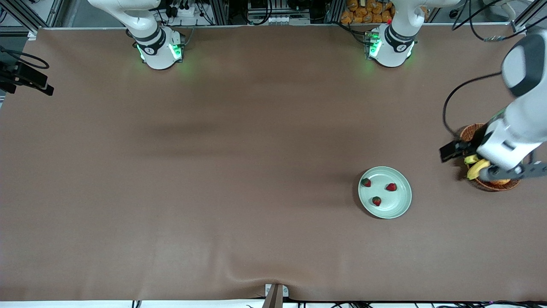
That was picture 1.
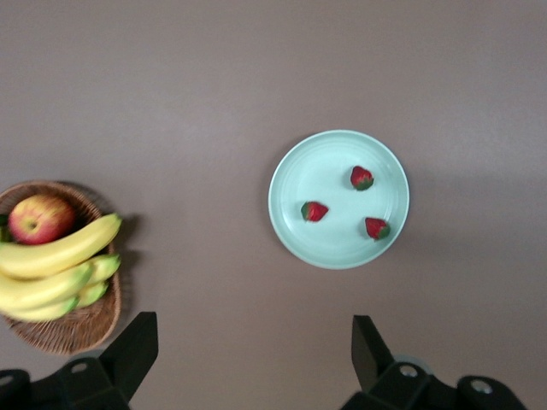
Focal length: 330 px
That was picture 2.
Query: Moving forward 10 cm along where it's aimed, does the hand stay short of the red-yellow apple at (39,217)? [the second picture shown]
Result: yes
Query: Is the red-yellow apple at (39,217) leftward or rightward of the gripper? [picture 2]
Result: left
